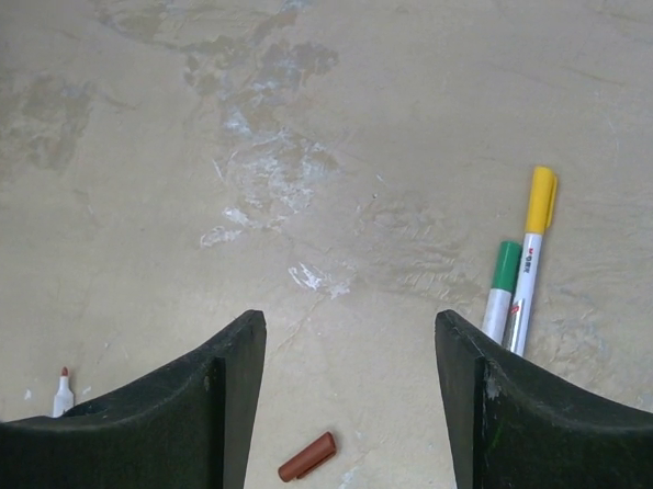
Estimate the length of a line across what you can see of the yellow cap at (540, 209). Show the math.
Real size ~ 4.1 cm
Edge pixels: (537, 233), (547, 168)
Size in pixels = sqrt((547 - 537)**2 + (233 - 168)**2) = 66 px
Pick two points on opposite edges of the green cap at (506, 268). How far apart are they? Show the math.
Real size ~ 3.0 cm
Edge pixels: (502, 289), (512, 241)
Size in pixels = sqrt((512 - 502)**2 + (289 - 241)**2) = 49 px
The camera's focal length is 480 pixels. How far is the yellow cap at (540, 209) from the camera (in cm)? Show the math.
Distance = focal length * real size / size in pixels = 480 * 4.1 / 66 = 29.8 cm
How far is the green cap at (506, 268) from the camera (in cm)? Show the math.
Distance = focal length * real size / size in pixels = 480 * 3.0 / 49 = 29.4 cm
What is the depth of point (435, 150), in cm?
31.8
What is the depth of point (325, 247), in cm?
32.5
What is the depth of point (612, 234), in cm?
28.4
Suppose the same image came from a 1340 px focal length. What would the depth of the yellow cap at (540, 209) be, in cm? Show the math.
Distance = focal length * real size / size in pixels = 1340 * 4.1 / 66 = 83.2 cm
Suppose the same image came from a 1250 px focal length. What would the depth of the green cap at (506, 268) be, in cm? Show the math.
Distance = focal length * real size / size in pixels = 1250 * 3.0 / 49 = 76.5 cm
